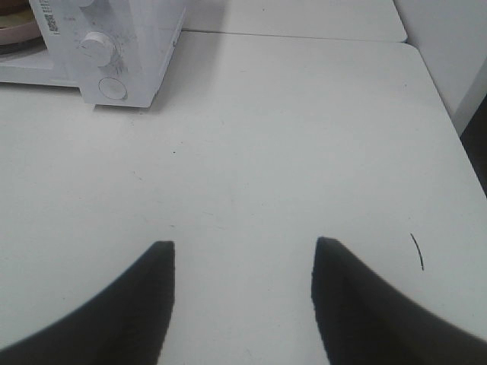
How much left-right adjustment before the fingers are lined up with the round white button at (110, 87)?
left: 6.5 in

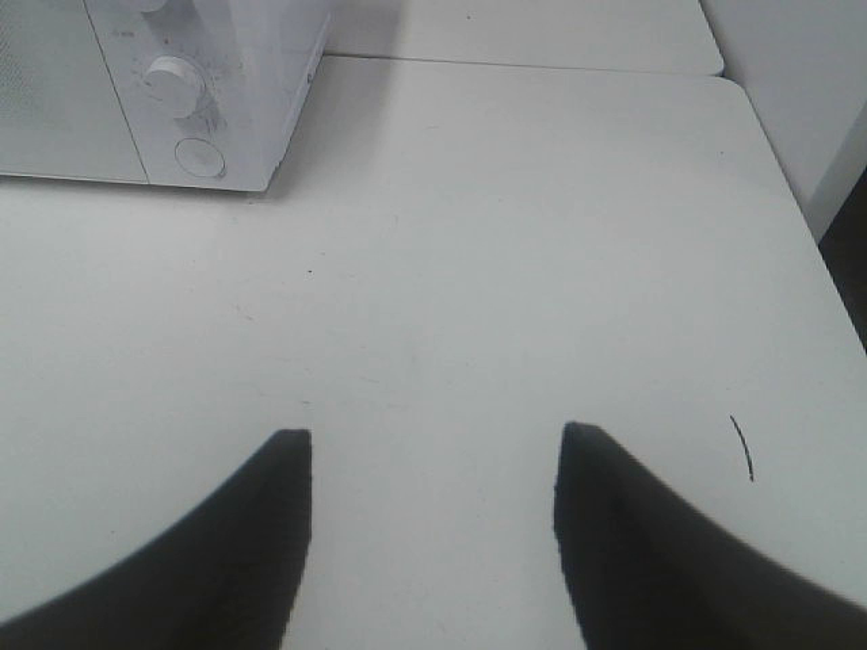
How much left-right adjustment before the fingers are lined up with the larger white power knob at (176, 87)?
left: 6.3 in

